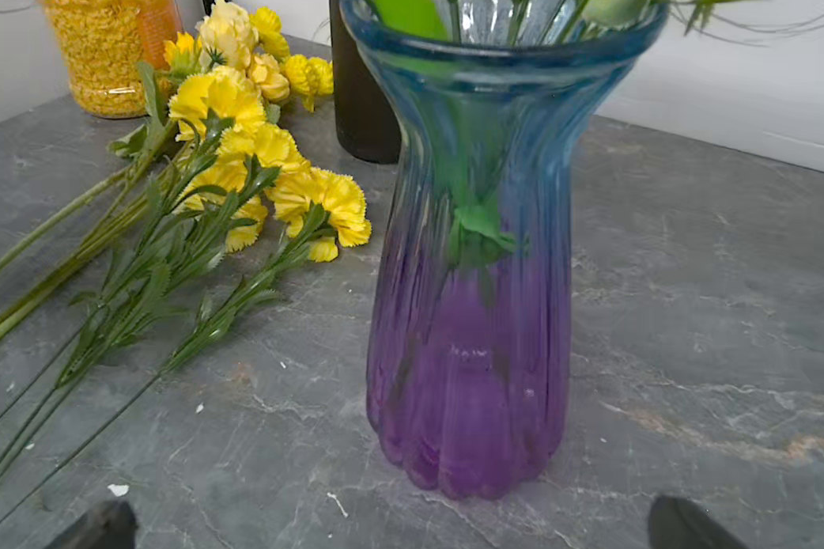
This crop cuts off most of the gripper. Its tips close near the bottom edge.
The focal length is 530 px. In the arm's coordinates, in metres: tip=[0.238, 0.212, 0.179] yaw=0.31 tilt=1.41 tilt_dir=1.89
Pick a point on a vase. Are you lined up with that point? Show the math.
Vase: pixel (470, 285)
Where the gripper would land if lowered vertically: below the image
Offset right in the image: about 0.026 m
Offset up in the image: about 0.102 m
Image right, in the arm's axes = (cos(yaw), sin(yaw)) = (cos(0.31), sin(0.31)) = (0.952, 0.305)
Image up, in the arm's axes = (-sin(yaw), cos(yaw)) = (-0.305, 0.952)
Move = offset right * image right + offset up * image up = 0.026 * (0.952, 0.305) + 0.102 * (-0.305, 0.952) = (-0.006, 0.105) m
Target = tip + move = (0.238, 0.212) + (-0.006, 0.105) = (0.232, 0.317) m
Distance to move = sqrt((-0.006)^2 + 0.105^2) = 0.105 m
Lined up (within 0.02 m)? 0.105 >= 0.02, so no
